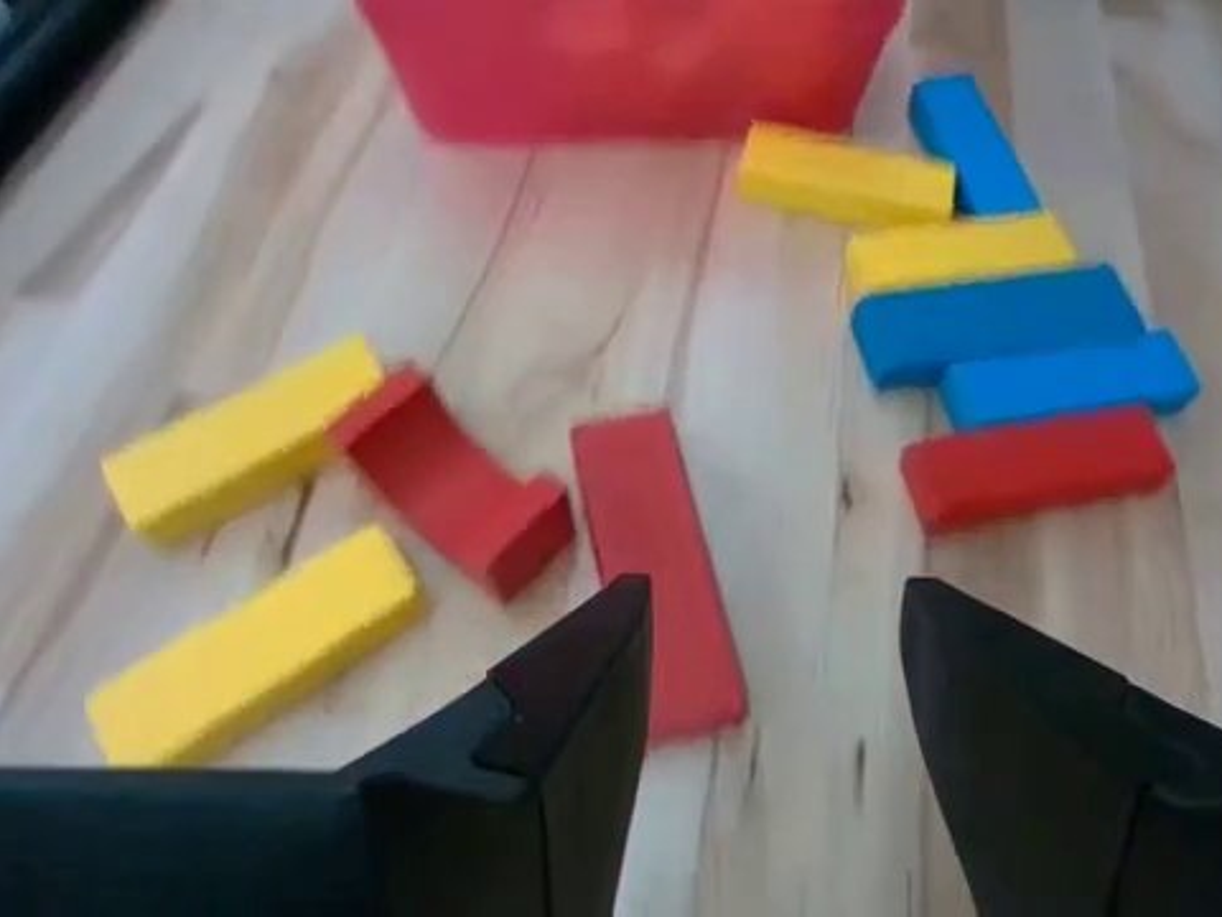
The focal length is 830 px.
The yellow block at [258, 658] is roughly 2.6 cm across.
